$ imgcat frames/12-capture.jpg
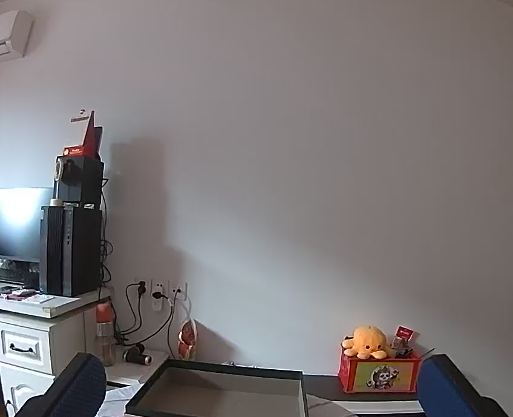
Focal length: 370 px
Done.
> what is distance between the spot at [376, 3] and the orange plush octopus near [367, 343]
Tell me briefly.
Close to 173 cm.
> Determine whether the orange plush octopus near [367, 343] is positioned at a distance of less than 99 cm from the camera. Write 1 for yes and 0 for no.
0
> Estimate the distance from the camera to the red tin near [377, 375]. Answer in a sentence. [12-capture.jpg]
The depth is 137 cm.
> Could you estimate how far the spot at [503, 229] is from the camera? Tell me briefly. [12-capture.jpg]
161 cm or so.
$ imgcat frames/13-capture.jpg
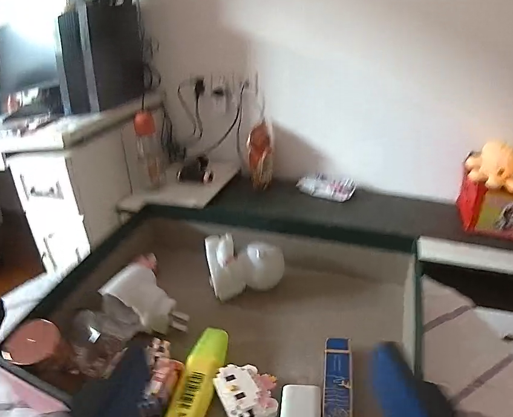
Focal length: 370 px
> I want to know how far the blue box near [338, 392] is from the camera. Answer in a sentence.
It's roughly 22 cm from the lens.
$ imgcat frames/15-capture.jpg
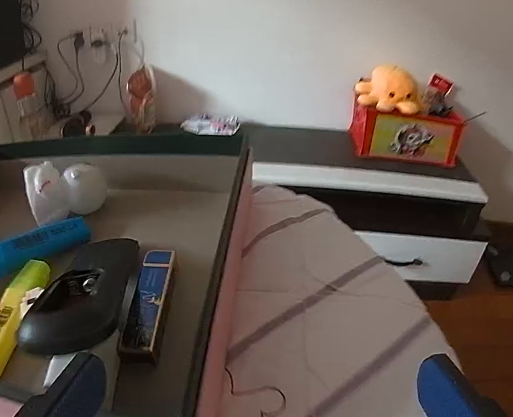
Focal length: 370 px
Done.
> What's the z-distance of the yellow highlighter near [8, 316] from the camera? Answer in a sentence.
The camera is 19 cm from the yellow highlighter near [8, 316].
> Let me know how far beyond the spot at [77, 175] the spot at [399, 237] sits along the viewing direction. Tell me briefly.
Around 74 cm deeper.
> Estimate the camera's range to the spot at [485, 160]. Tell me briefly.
Roughly 126 cm from the viewpoint.
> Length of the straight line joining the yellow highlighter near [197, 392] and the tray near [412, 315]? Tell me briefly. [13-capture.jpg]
~16 cm
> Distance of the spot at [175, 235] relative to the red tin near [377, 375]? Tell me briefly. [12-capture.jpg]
About 109 cm, straight-line.
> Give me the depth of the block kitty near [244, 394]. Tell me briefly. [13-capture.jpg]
Roughly 21 cm from the viewpoint.
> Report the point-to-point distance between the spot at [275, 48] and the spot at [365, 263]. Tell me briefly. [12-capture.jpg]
Approximately 113 cm.
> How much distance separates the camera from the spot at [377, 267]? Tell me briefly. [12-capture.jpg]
Approximately 162 cm.
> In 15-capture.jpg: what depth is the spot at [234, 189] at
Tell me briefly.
About 24 cm.
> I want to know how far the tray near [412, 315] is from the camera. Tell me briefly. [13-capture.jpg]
Maybe 25 cm.
